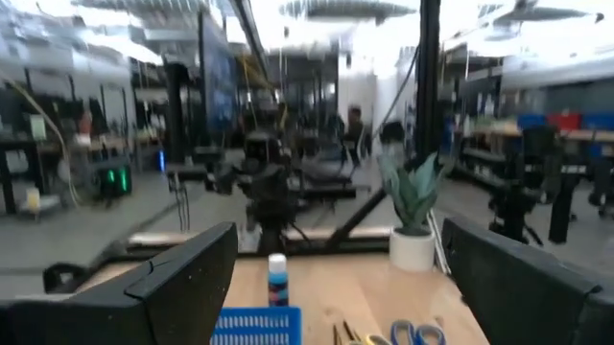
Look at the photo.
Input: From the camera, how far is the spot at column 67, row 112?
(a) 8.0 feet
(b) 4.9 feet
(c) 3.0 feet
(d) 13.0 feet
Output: d
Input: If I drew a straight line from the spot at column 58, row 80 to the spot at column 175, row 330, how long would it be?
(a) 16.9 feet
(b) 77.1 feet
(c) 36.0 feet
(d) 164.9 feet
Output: a
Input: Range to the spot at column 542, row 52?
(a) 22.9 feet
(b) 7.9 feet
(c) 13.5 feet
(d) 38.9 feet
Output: c
